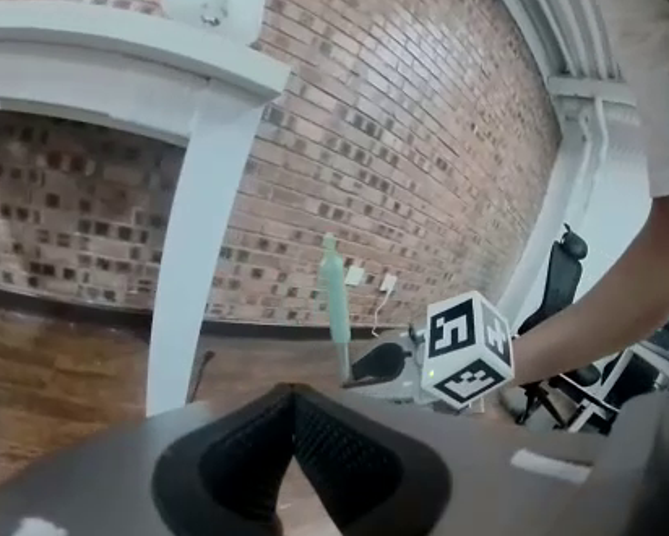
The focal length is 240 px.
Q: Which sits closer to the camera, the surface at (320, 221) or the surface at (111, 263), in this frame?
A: The surface at (111, 263).
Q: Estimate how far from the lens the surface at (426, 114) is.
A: 99.5 centimeters.
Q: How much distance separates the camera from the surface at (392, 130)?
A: 93.8 centimeters.
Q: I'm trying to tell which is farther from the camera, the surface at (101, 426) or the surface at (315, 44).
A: The surface at (315, 44).
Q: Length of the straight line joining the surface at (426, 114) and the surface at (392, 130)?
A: 22.7 centimeters.
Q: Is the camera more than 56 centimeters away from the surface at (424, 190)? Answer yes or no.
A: Yes.
